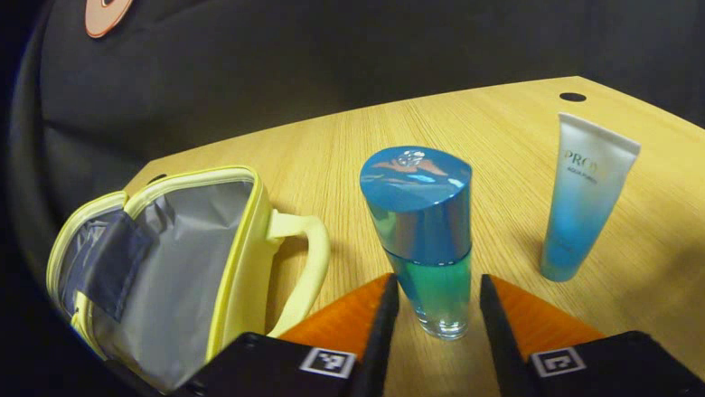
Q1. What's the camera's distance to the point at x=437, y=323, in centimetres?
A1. approx. 15 centimetres

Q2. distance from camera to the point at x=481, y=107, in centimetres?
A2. approx. 48 centimetres

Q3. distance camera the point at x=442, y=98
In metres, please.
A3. approx. 0.55 metres

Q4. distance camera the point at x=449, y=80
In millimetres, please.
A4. approx. 542 millimetres

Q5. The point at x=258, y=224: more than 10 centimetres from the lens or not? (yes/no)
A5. yes

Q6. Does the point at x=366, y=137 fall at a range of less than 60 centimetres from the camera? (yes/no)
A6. yes

